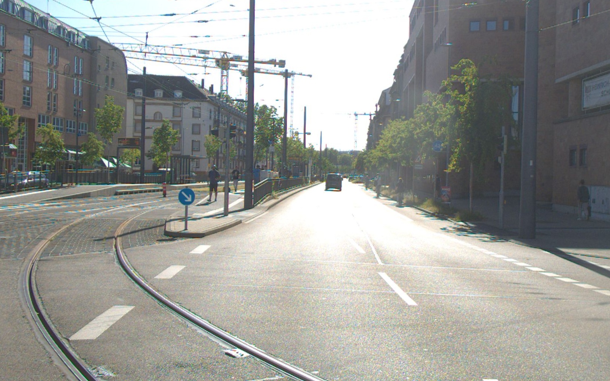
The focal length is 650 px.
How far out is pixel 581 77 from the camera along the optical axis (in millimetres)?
31196

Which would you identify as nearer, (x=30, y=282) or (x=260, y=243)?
(x=30, y=282)

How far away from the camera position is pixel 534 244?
60.6 feet

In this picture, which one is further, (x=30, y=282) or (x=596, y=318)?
(x=30, y=282)

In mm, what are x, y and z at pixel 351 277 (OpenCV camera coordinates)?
(768, 1373, 10784)

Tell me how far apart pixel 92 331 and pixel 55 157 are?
66.2 metres

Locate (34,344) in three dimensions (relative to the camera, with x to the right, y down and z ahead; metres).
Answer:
(-2.54, 1.37, 6.22)

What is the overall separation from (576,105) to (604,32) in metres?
4.69

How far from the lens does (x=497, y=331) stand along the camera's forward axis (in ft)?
23.2

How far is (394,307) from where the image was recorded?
814cm

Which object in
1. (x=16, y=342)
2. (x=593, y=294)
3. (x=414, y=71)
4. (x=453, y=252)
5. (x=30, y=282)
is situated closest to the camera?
(x=16, y=342)

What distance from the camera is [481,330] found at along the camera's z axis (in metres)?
7.10

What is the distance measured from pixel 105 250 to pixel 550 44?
29.9 meters

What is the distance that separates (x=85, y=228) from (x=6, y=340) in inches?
523

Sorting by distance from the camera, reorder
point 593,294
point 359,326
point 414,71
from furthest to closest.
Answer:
point 414,71, point 593,294, point 359,326

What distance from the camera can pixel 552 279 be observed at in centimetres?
1145

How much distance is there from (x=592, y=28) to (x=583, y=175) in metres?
6.48

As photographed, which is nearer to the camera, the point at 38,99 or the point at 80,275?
the point at 80,275

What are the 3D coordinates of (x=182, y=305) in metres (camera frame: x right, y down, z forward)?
(-1.51, 1.34, 8.10)

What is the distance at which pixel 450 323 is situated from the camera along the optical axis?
7391 mm

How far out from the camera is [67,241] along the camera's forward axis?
51.9ft

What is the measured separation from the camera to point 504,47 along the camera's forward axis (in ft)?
156

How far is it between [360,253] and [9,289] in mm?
7730
